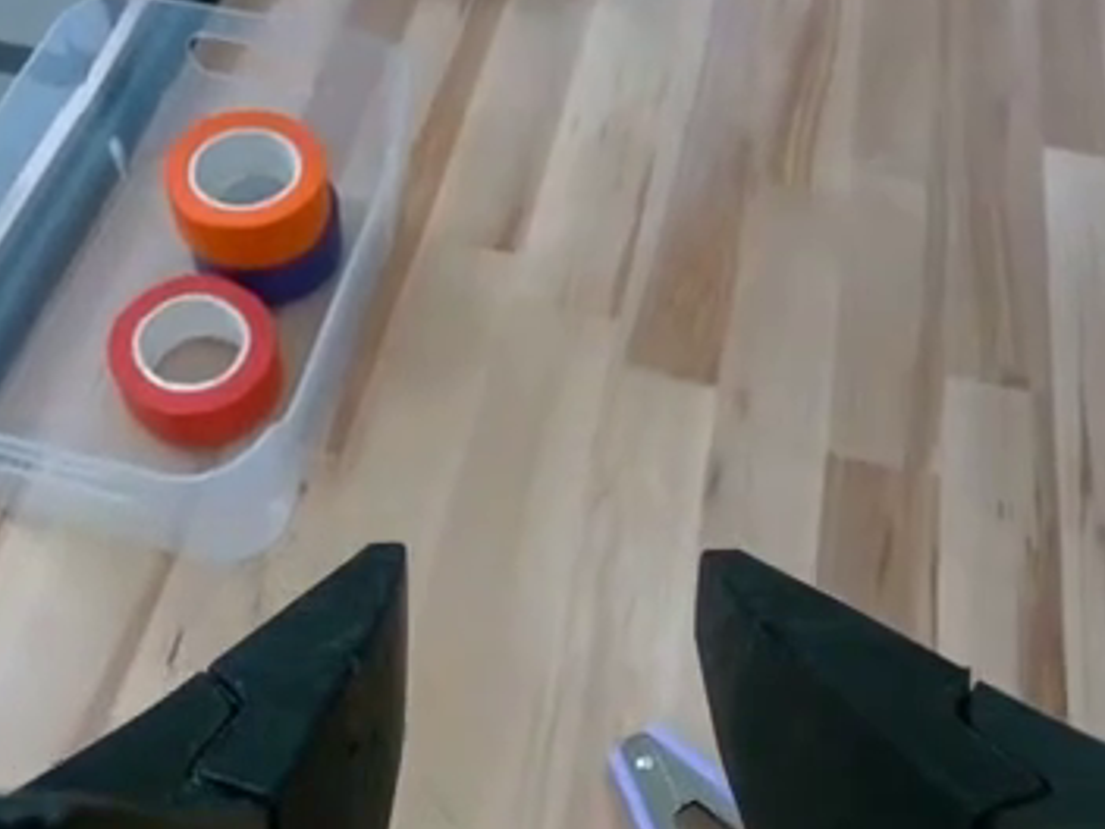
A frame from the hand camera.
How broad is the orange roll at pixel (246, 164)?
[A] 6.0 centimeters
[B] 3.1 centimeters
[C] 11.7 centimeters
[A] 6.0 centimeters
Say which is more distant from the camera: the red tape roll at pixel (196, 306) or the silvery claw-shaped stapler remover.
[A] the red tape roll
[B] the silvery claw-shaped stapler remover
[A] the red tape roll
I want to know how far the orange roll at pixel (246, 164) is from the camera.
[A] 22.9 centimeters
[B] 12.9 centimeters
[C] 71.6 centimeters
[D] 40.5 centimeters
[D] 40.5 centimeters
